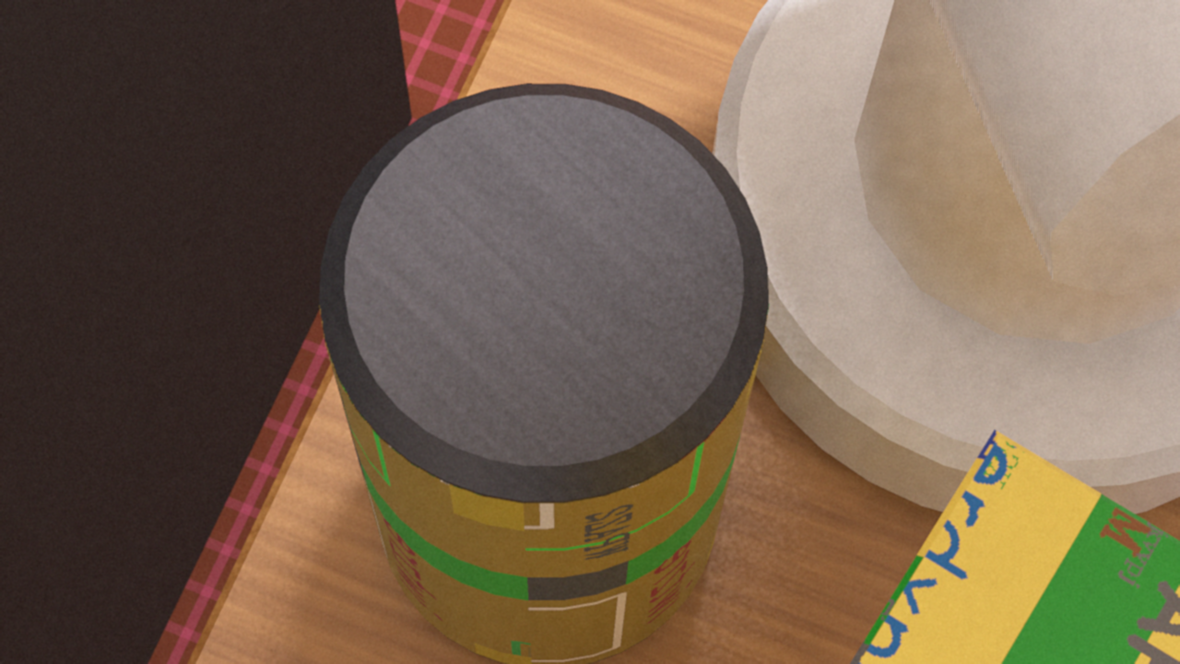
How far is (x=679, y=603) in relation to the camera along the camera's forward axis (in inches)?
16.76

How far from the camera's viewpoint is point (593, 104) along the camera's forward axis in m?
0.336

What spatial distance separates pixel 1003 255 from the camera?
38.9 centimetres

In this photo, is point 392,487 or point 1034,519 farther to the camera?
point 392,487

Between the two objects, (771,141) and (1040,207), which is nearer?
(1040,207)

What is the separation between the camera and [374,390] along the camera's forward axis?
12.64 inches

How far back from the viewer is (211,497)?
1.231 meters

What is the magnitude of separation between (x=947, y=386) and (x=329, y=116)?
796mm

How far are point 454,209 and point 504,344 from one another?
22 mm

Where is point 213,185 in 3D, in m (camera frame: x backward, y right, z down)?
(-1.029, -0.172, -0.067)

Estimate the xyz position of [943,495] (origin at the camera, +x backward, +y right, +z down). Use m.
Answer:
(-0.428, 0.067, 0.031)

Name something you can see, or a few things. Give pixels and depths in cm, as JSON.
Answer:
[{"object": "can", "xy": [545, 363], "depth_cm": 32.2}]

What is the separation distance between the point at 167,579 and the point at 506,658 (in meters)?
0.816

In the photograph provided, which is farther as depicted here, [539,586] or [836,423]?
[836,423]

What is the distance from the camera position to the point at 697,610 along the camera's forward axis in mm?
434

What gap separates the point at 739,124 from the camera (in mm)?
432

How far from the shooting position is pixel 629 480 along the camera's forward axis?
320 mm

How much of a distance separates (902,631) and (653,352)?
91 mm
